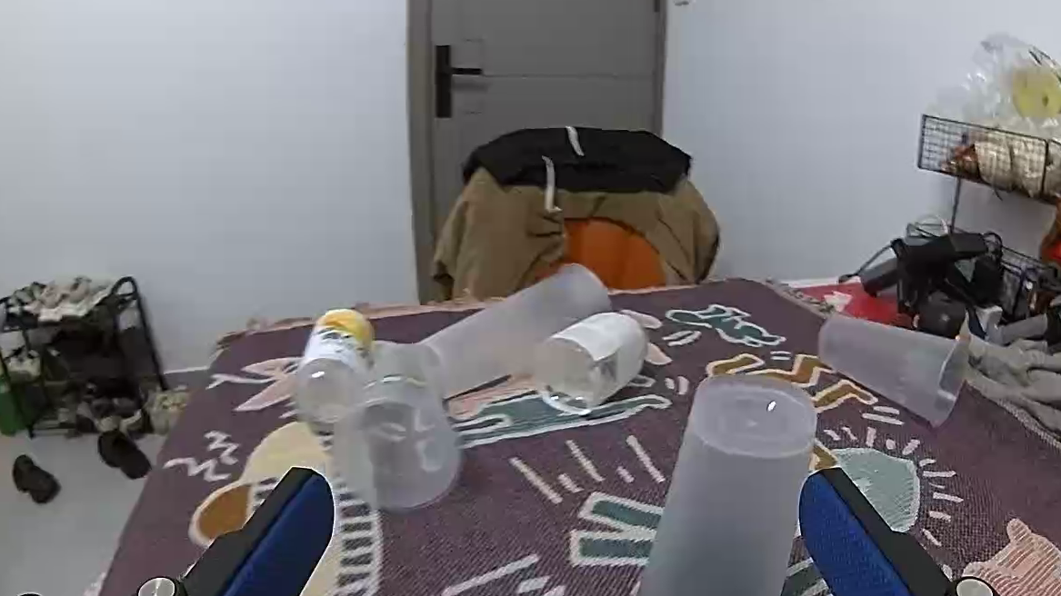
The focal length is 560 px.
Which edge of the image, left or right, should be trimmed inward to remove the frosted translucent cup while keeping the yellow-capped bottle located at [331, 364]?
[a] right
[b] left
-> [a] right
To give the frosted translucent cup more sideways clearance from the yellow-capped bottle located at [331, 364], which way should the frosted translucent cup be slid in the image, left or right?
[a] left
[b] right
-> [b] right
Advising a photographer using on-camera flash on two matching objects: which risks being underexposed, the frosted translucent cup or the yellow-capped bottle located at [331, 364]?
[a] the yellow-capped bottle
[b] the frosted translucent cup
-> [a] the yellow-capped bottle
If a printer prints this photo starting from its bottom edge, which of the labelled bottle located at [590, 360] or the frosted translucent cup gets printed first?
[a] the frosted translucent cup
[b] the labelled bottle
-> [a] the frosted translucent cup
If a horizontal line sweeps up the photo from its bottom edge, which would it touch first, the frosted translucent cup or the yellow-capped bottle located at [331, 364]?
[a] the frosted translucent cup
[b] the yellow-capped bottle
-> [a] the frosted translucent cup
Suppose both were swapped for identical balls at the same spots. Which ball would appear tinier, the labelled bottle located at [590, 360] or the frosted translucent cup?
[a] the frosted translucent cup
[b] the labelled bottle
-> [b] the labelled bottle
